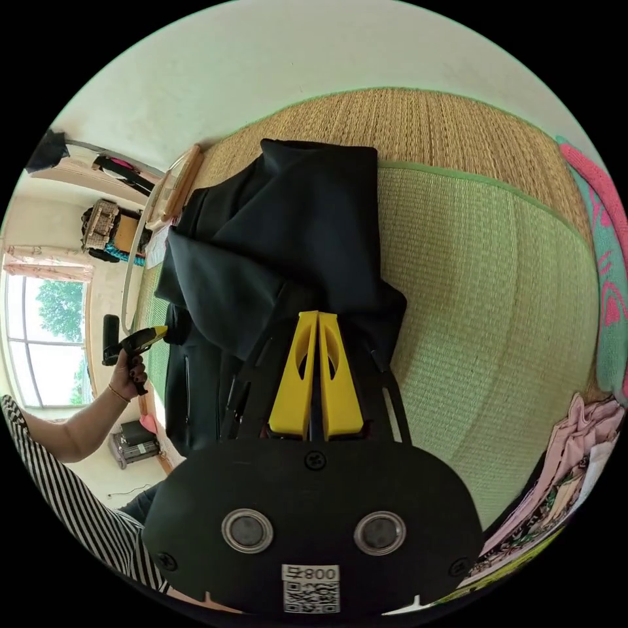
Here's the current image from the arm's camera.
From where this photo was taken, how far away is the surface at (383, 199)? Round it. Reply in plain English.
About 27 centimeters from the camera.
The surface at (216, 176) vs the surface at (216, 357): is the first one farther from the camera?
Yes.
What depth would a depth sensor at the camera report for the surface at (209, 176)? Round it. Reply in plain English.
Around 55 centimeters.
Which is closer to the camera if you compare the surface at (232, 178) and the surface at (452, 304)? Reply in plain English.
The surface at (452, 304) is nearer the lens.
